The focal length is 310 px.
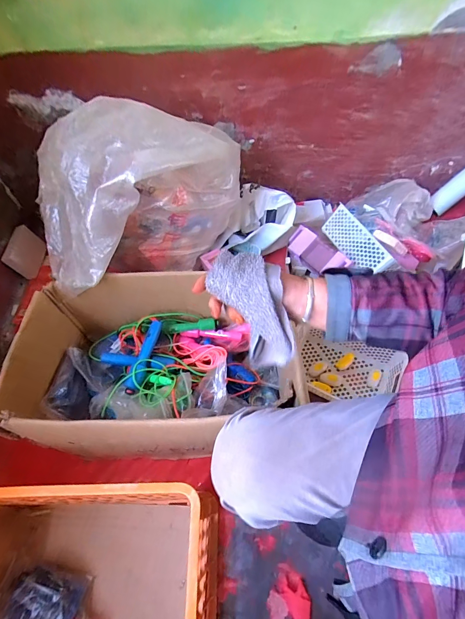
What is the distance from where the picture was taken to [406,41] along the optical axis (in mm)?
798

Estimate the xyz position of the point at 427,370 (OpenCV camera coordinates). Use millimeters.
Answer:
(174, 55, 257)

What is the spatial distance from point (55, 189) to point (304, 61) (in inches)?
27.84

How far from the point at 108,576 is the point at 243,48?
4.192ft

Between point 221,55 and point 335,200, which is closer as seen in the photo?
point 221,55

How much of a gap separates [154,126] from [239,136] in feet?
1.401

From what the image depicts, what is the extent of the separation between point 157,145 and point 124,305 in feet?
1.195

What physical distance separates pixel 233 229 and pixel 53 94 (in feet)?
2.009

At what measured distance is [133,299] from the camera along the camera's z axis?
765 mm

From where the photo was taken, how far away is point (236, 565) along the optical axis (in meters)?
0.625

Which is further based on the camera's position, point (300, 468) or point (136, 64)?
point (136, 64)

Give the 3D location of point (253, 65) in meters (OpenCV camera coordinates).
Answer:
(0.062, -0.644, 0.866)

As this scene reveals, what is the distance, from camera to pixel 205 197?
784 millimetres

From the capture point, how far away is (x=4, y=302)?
3.464 feet

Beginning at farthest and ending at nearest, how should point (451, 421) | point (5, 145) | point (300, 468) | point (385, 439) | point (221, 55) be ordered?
point (5, 145)
point (221, 55)
point (300, 468)
point (385, 439)
point (451, 421)

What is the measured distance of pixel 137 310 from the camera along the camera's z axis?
2.598 ft

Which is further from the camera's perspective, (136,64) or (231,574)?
(136,64)

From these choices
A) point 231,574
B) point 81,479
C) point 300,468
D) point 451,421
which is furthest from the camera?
point 81,479

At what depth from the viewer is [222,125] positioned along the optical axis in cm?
99.8

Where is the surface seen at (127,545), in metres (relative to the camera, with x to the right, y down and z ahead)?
(-0.225, 0.516, 0.646)

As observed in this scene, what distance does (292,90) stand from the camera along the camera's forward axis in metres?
0.908

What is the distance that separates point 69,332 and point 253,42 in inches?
34.69

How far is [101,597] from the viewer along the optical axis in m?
0.619
